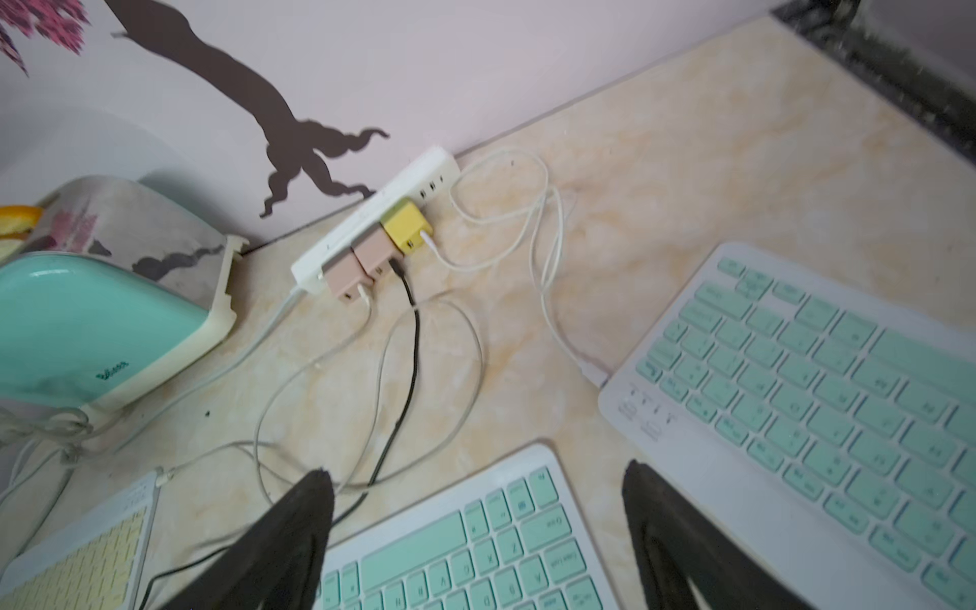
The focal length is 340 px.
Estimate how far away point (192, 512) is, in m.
0.344
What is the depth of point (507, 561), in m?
0.215
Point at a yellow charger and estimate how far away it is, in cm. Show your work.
Location: (404, 227)
Endpoints: (392, 209), (420, 246)
Size in the image = sqrt((420 - 392)^2 + (246 - 209)^2) = 46 px
Actual size ≈ 5.0 cm
Distance = focal length * actual size / size in the image = 340 * 5.0 / 46 = 37.0 cm
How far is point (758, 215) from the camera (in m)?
0.259
